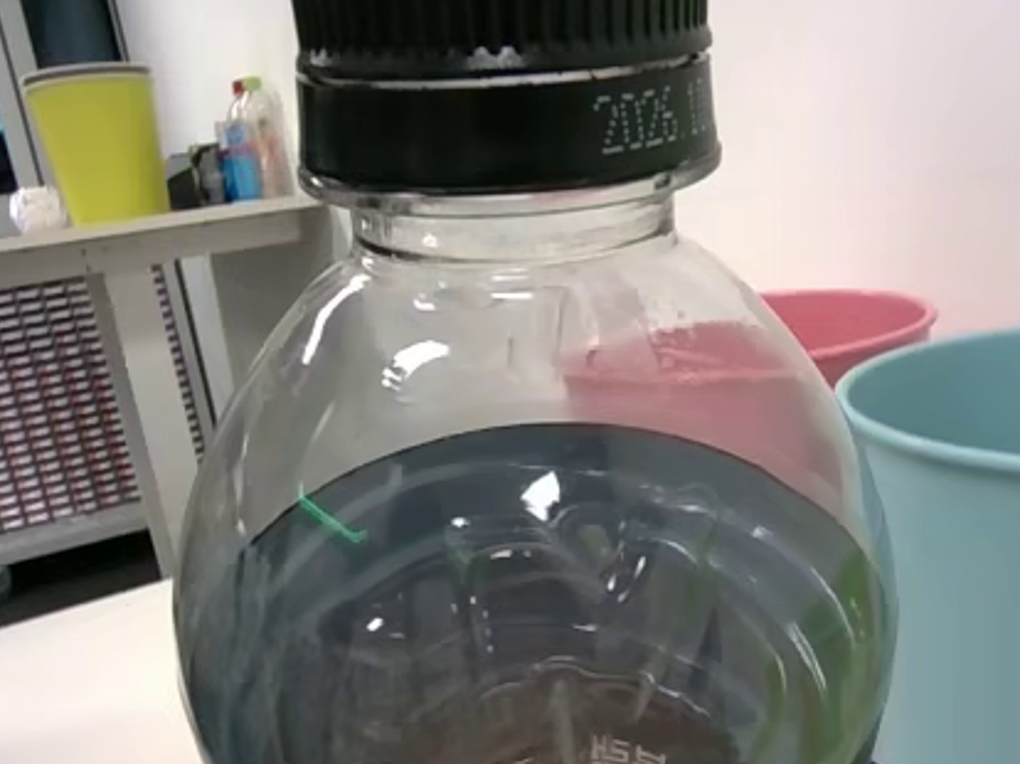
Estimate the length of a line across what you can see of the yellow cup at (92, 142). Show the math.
Actual size ≈ 17.8 cm
Edges: (45, 150), (157, 133)
Size in pixels = √((157 - 45)² + (150 - 133)²) = 113 px
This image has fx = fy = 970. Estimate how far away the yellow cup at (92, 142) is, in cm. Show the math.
Distance from the camera = focal length · actual size / size in pixels = 970 · 17.8 / 113 = 152.8 cm
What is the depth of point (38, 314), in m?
3.096
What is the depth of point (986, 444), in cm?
34.8
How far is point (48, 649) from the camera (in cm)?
73.6
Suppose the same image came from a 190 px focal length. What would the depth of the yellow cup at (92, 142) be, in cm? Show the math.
Distance from the camera = focal length · actual size / size in pixels = 190 · 17.8 / 113 = 29.9 cm
